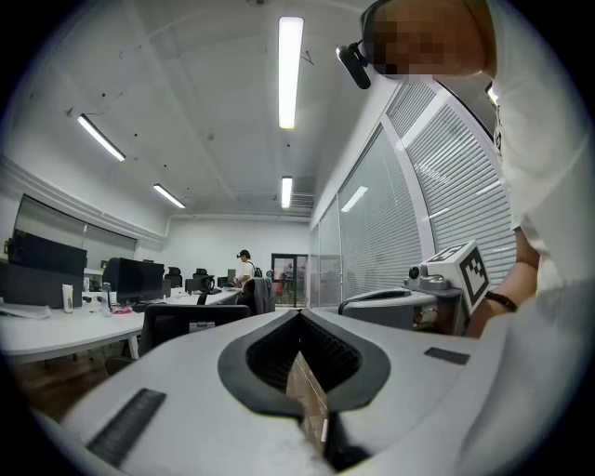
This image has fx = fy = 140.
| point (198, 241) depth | 162.3 inches |
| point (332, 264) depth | 88.2 inches |
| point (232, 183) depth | 145.1 inches |
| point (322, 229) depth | 118.8 inches |
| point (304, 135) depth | 94.9 inches |
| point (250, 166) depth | 121.9 inches |
